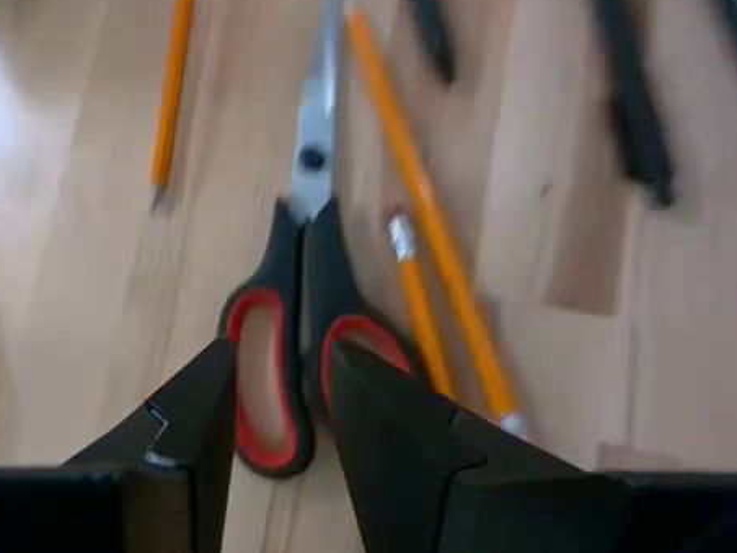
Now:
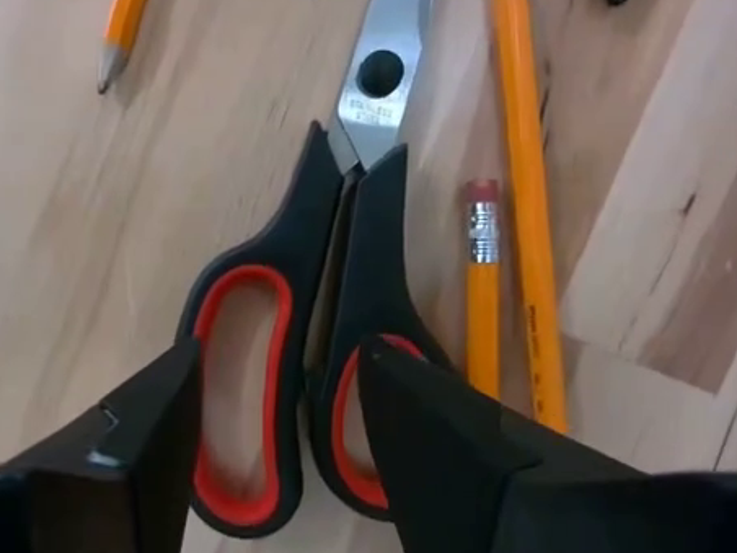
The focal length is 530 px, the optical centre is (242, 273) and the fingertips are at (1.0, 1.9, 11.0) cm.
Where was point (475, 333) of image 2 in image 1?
[415, 308]
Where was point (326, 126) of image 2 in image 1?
[285, 199]
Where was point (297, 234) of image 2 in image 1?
[278, 268]
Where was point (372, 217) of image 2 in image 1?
[321, 244]
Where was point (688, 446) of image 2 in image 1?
[605, 362]
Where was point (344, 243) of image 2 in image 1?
[309, 268]
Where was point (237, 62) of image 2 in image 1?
[227, 177]
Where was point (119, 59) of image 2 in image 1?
[159, 191]
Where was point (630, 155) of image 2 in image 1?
[494, 170]
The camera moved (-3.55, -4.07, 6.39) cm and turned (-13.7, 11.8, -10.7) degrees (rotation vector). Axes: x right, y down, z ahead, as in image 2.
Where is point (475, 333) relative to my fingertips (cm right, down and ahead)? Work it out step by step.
Same point in image 1: (415, 308)
Lens distortion: small
Without the rotation = (415, 308) rotated by (13.7, -11.8, 10.7) degrees = (304, 202)
Parallax in x = 304 − 475 = -171 px
Pixels from centre = 304 − 242 = 62 px
Depth = (focal length × move right − pixels from centre × move ahead) / parallax = (530 × (-3.55) − 62 × 6.39) / (-171) = (-1881.5 − 396.18) / (-171) = -2277.68 / (-171) = 13.3 cm
Right of the camera = (x − centre x) × depth / focal length = (475 − 242) × 13.3 / 530 = 5.8 cm
Down from the camera = (y − centre y) × depth / focal length = (333 − 273) × 13.3 / 530 = 1.5 cm
Offset = (right, down, depth) − fingertips = (5.8, 1.5, 13.3) − (1.0, 1.9, 11.0) = (4.8, -0.4, 2.3) cm
Between the fingers? no
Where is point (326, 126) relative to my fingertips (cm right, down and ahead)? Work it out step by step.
Same point in image 1: (285, 199)
Lens distortion: small
Without the rotation = (285, 199) rotated by (13.7, -11.8, 10.7) degrees = (201, 62)
Parallax in x = 201 − 326 = -125 px
Pixels from centre = 201 − 242 = -41 px
Depth = (focal length × move right − pixels from centre × move ahead) / parallax = (530 × (-3.55) − (-41) × 6.39) / (-125) = (-1881.5 − (-261.99)) / (-125) = -1619.51 / (-125) = 13.0 cm
Right of the camera = (x − centre x) × depth / focal length = (326 − 242) × 13.0 / 530 = 2.1 cm
Down from the camera = (y − centre y) × depth / focal length = (126 − 273) × 13.0 / 530 = -3.6 cm
Offset = (right, down, depth) − fingertips = (2.1, -3.6, 13.0) − (1.0, 1.9, 11.0) = (1.1, -5.5, 2.0) cm
Between the fingers? no
